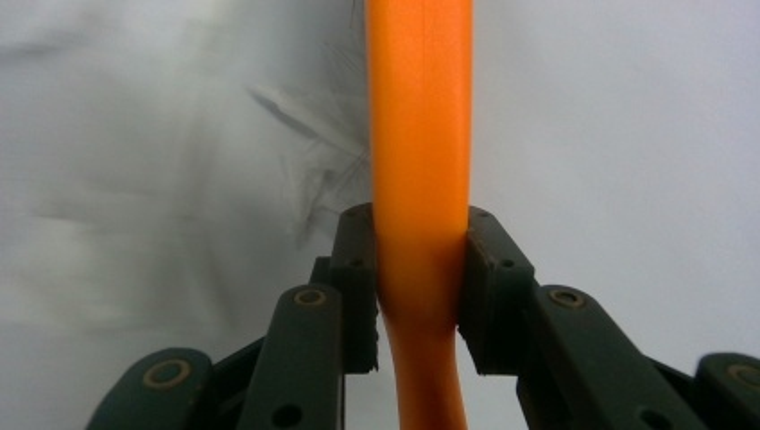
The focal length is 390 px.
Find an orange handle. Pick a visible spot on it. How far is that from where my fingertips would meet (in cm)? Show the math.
Where the fingertips would meet: pixel (410, 237), depth ~ 11.2 cm
Orange handle: pixel (418, 29), depth ~ 7.6 cm
Ahead = object depth - fingertip depth = 7.6 - 11.2 = -3.6 cm
Right of the fingertips ~ -0.1 cm
Down from the fingertips ~ -4.3 cm
Straight-line distance = sqrt(ahead**2 + right**2 + down**2) = sqrt((-3.6)**2 + (-0.1)**2 + (-4.3)**2) = 5.6 cm
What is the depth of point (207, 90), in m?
0.135
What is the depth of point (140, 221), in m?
0.136
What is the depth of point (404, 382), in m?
0.096
